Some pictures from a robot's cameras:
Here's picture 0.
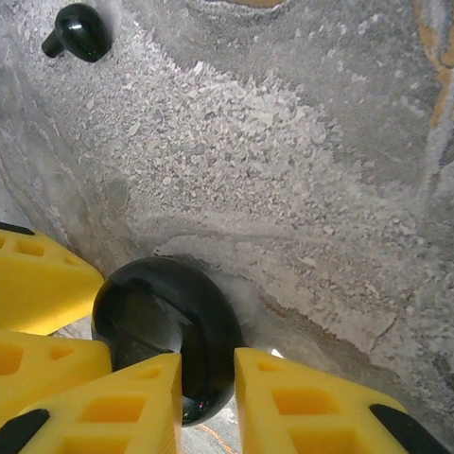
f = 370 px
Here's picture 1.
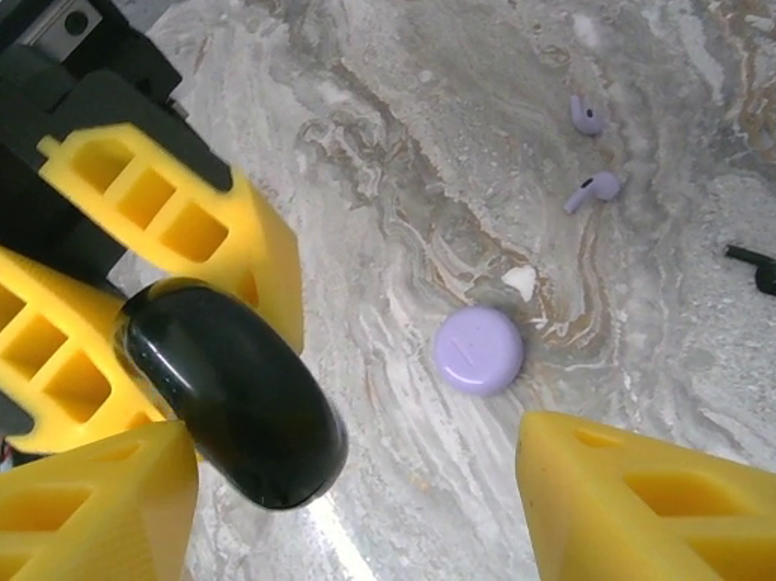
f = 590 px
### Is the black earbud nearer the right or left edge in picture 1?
Right.

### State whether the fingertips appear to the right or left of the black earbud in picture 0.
Right.

